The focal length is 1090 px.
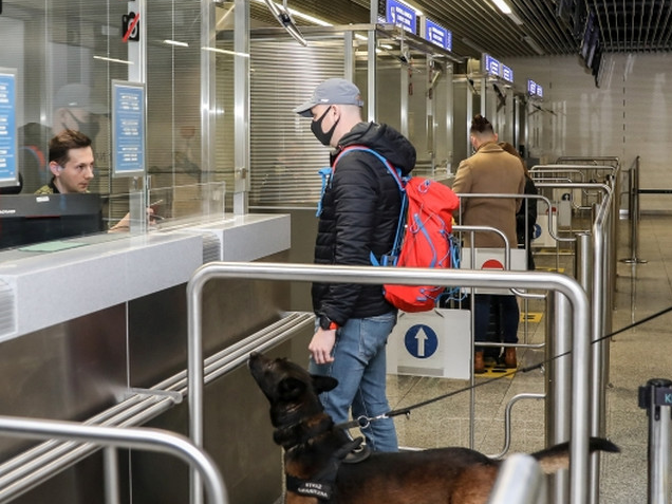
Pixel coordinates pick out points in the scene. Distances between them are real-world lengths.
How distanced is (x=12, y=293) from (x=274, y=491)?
85.1 inches

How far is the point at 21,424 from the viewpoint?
177 centimetres

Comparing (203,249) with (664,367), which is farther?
(664,367)

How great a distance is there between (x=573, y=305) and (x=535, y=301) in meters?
8.24

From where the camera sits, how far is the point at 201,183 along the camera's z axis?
4.71m

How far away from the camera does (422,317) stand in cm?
503

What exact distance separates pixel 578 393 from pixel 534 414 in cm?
369

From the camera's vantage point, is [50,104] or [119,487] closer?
[119,487]

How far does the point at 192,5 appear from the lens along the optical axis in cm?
453

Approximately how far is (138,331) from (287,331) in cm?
119

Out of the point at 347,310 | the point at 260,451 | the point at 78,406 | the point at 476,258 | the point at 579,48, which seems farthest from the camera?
the point at 579,48

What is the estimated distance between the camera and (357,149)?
385 centimetres

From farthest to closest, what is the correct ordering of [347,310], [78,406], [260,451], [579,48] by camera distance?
[579,48] > [260,451] > [347,310] > [78,406]

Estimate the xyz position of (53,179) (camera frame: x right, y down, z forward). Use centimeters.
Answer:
(-103, -27, 406)

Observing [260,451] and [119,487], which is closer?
[119,487]

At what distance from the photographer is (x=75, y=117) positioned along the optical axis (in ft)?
13.2

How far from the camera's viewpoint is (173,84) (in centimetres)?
444

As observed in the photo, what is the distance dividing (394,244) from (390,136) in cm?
39

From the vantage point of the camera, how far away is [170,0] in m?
4.35

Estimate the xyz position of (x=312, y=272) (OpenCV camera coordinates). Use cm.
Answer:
(-6, 5, 278)

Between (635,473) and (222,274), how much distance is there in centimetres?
289

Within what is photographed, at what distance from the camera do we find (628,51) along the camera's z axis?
22534 mm

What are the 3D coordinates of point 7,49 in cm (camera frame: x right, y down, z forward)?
(-102, -63, 348)
